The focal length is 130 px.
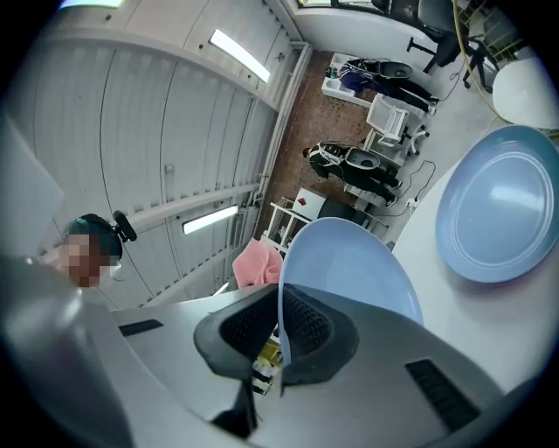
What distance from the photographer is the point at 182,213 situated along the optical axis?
187.4cm

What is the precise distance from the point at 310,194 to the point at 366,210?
49.33 inches

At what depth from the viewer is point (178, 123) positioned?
117.4 centimetres

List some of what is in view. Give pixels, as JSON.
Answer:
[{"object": "pale blue round plate", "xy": [349, 263]}]

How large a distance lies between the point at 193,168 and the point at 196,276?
97.69 inches

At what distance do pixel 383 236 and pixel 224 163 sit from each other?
2.812 metres

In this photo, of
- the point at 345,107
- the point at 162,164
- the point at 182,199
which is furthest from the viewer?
the point at 345,107

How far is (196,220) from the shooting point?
182.9 cm

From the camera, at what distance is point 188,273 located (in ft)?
8.387

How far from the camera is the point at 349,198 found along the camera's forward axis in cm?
265.9

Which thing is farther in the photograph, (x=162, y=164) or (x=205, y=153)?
(x=205, y=153)

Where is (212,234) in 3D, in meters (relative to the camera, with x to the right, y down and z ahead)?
(-1.597, 0.399, 2.856)

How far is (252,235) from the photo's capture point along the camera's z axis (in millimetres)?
4161

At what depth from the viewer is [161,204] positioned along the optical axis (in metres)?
1.481

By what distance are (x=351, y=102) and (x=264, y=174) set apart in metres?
2.462

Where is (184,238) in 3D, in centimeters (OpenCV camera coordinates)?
(-180.5, 38.6, 213.4)

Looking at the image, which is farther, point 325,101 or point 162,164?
point 325,101

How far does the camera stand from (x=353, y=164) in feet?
4.944
